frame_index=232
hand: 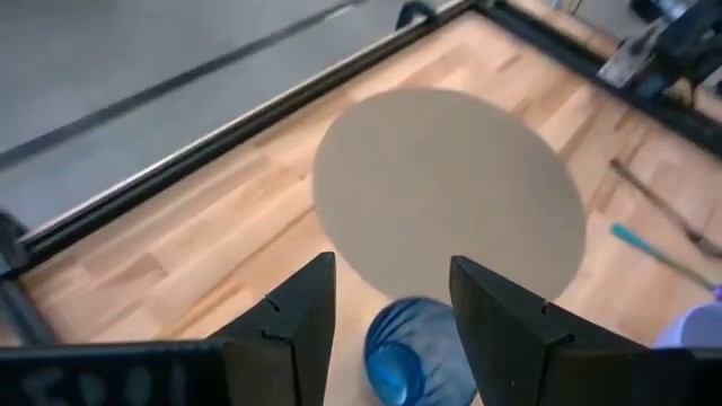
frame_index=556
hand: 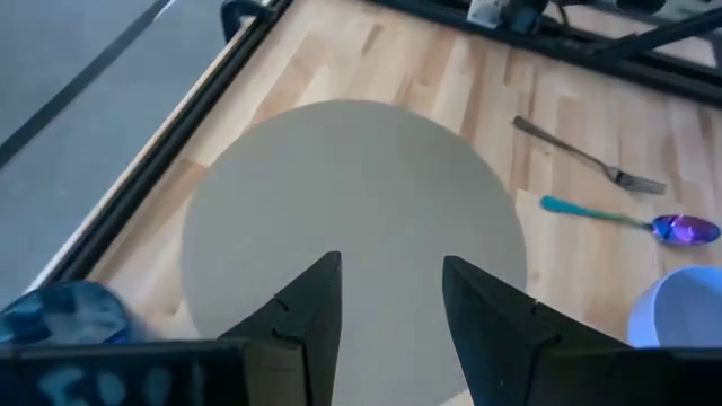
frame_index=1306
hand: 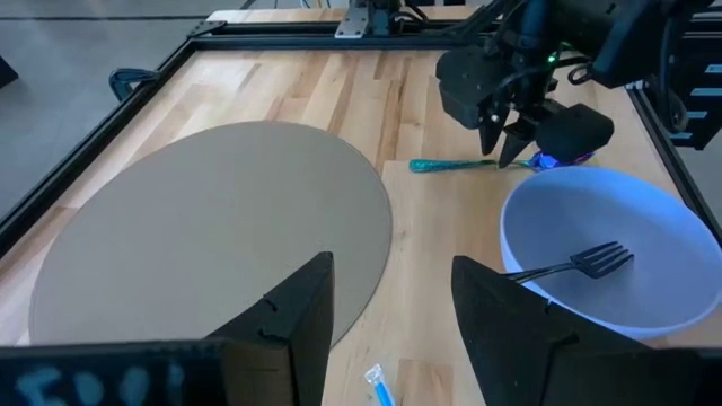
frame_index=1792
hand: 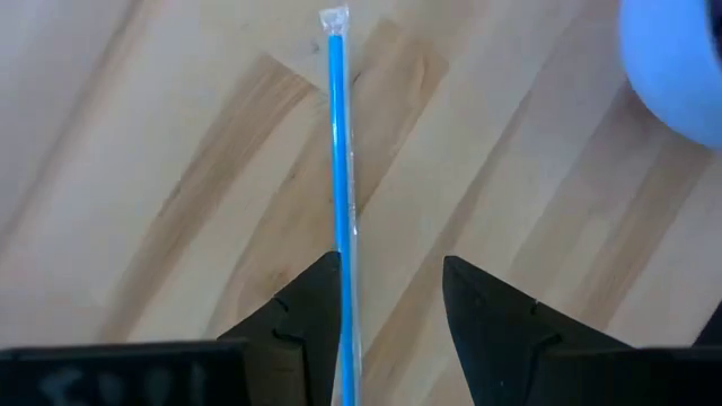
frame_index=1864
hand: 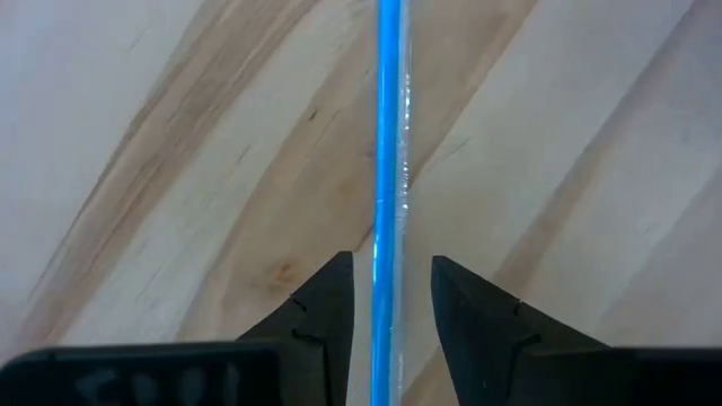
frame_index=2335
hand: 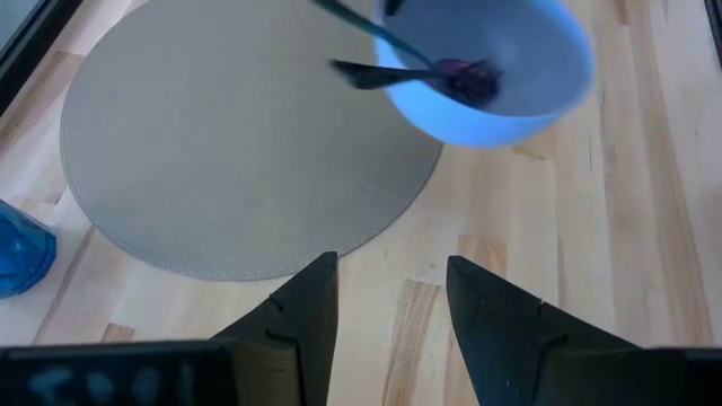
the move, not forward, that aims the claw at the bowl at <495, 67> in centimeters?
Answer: right by 9.5 cm, up by 6.0 cm
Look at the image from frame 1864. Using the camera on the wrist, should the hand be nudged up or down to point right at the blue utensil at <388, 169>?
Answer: up
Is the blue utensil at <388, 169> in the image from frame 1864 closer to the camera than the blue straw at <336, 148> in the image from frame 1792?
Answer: yes
